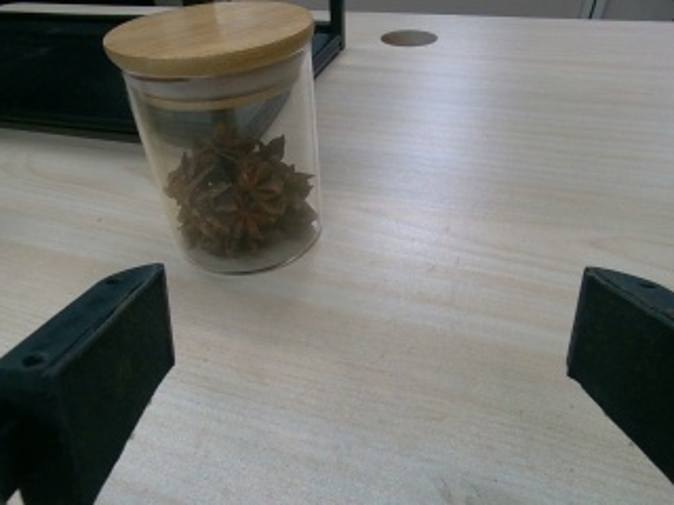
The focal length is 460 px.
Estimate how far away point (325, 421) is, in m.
0.14
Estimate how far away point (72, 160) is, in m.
0.26
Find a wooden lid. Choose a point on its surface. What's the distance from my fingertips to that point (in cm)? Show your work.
Where the fingertips would meet: pixel (361, 279), depth ≈ 11.2 cm
Wooden lid: pixel (213, 38), depth ≈ 13.8 cm
Ahead = object depth - fingertip depth = 13.8 - 11.2 = 2.6 cm
Right of the fingertips ≈ -4.3 cm
Down from the fingertips ≈ -7.1 cm
Distance = √(ahead² + right² + down²) = √(2.6² + (-4.3)² + (-7.1)²) = 8.7 cm
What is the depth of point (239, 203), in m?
0.16
